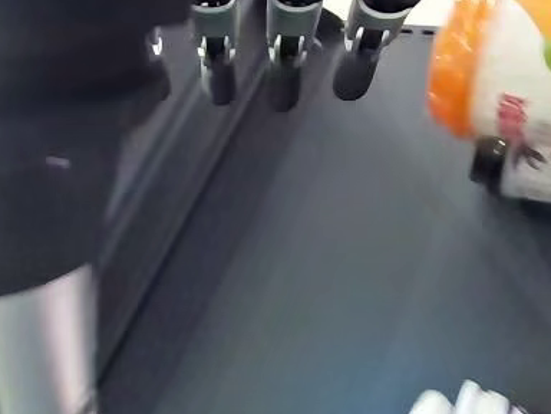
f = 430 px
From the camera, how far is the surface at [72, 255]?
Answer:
around 60 millimetres
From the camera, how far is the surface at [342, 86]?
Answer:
around 164 millimetres
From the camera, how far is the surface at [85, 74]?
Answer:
around 46 millimetres
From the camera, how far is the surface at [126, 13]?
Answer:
around 47 millimetres
